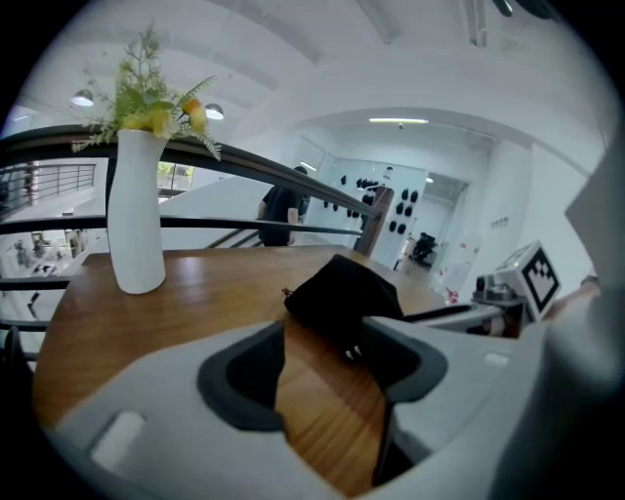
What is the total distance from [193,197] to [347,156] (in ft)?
11.943

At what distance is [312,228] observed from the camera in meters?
0.761

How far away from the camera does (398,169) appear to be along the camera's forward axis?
2913 millimetres

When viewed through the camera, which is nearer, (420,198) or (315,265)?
(315,265)

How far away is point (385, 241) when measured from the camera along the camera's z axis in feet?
11.017

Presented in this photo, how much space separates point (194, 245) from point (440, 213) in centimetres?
526.7

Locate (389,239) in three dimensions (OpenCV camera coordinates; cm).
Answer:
(168.0, -21.6, 330.3)

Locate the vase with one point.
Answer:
[134, 216]

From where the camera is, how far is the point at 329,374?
0.542ft

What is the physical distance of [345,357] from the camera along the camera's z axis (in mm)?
197

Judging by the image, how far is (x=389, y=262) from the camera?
3.367 meters

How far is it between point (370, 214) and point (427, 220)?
11.935ft

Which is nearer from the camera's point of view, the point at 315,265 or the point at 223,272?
the point at 223,272

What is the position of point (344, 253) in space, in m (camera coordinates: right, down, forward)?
(0.134, 0.024, 0.753)

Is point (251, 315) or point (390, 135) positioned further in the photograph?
point (390, 135)

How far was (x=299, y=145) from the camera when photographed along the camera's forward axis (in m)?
2.987

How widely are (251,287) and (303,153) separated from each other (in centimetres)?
371.2

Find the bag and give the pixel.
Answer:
(343, 292)

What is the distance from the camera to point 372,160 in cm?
317.7
